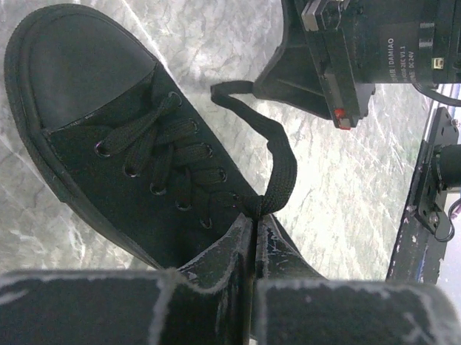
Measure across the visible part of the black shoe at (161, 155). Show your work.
True span ≈ 14.0 cm
Opposite edges: (5, 81), (276, 210)
Span in pixels = √((276 - 5)² + (210 - 81)²) = 300 px
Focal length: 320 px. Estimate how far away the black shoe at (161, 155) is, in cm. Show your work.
Distance from the camera = focal length · true span / span in pixels = 320 · 14.0 / 300 = 14.9 cm
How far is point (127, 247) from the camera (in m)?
0.180
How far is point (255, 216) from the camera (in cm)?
13.1
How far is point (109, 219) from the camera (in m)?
0.168
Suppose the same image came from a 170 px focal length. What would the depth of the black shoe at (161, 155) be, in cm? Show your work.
Distance from the camera = focal length · true span / span in pixels = 170 · 14.0 / 300 = 7.9 cm
